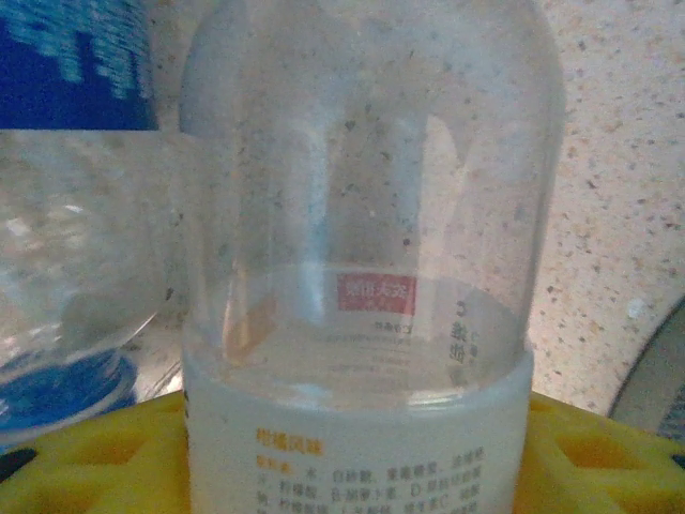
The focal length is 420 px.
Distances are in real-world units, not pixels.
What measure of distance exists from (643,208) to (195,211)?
15.0cm

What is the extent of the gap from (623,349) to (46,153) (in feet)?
0.651

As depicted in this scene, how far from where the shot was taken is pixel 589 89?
0.130m

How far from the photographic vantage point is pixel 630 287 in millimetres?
153

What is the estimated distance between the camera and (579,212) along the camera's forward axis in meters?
0.140

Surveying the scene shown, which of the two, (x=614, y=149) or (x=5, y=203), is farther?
(x=614, y=149)

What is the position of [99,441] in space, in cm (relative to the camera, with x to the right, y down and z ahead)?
(-3.9, 3.0, 6.6)

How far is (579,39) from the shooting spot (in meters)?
0.126

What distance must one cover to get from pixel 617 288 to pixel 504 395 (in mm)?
121

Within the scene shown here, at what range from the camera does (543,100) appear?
4.87 inches

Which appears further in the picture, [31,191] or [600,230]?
[600,230]

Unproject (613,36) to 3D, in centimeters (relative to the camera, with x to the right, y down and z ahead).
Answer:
(8.4, -6.8, 12.8)

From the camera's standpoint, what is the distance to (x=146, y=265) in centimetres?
11.0

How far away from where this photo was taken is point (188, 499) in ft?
0.202

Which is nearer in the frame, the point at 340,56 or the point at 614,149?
the point at 340,56

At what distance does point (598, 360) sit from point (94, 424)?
0.165 meters

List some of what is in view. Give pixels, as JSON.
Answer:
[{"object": "clear bottle", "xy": [364, 214]}]

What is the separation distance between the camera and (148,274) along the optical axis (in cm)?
11.1
